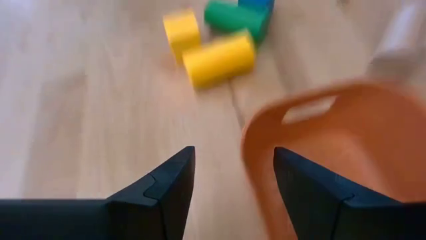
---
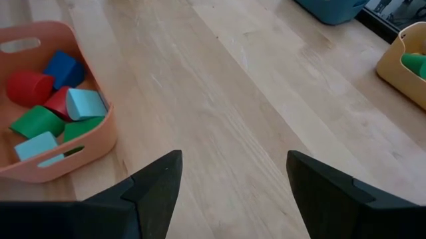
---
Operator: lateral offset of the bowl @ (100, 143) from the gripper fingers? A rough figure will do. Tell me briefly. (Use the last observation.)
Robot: Looks like 11 centimetres left.
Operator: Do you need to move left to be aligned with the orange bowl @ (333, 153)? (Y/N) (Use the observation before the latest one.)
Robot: N
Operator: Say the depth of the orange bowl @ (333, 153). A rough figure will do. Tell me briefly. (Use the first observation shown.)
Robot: Close to 16 centimetres.
